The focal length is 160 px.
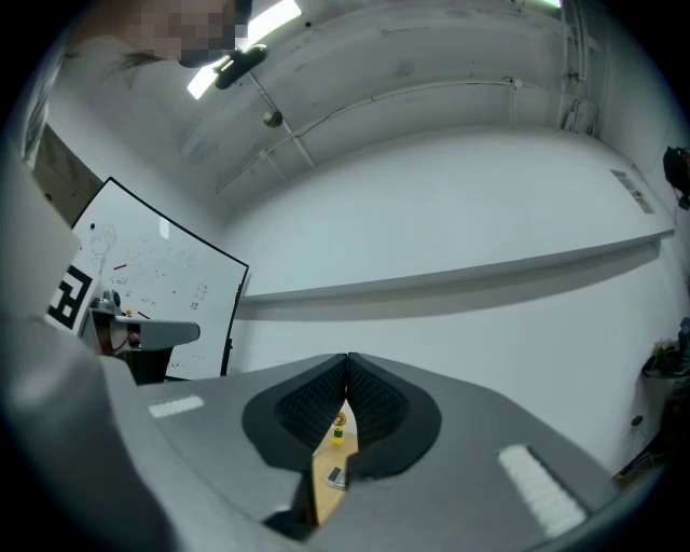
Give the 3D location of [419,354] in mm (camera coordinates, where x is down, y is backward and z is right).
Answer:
(361, -647, 321)

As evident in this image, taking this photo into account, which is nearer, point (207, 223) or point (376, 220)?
point (376, 220)

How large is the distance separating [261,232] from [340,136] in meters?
1.25

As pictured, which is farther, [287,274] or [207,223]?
[207,223]

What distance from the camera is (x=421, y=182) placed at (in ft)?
2.94

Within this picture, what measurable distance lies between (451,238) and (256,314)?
4.566 feet

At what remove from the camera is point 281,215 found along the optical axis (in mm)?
1405

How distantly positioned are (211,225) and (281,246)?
1754 millimetres

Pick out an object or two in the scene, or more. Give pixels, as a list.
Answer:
- table [320, 498]
- calculator [334, 475]

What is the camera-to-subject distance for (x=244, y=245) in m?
1.48

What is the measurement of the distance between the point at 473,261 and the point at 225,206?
3115 millimetres

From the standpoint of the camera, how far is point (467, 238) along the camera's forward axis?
630mm

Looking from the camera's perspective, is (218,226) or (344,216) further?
(218,226)

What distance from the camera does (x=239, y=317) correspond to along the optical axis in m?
1.25

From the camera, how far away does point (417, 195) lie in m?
0.86

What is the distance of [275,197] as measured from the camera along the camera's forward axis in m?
1.70

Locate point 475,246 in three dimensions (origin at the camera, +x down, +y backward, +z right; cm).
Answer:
(-11.8, -60.0, 56.0)

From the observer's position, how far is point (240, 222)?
1849 millimetres
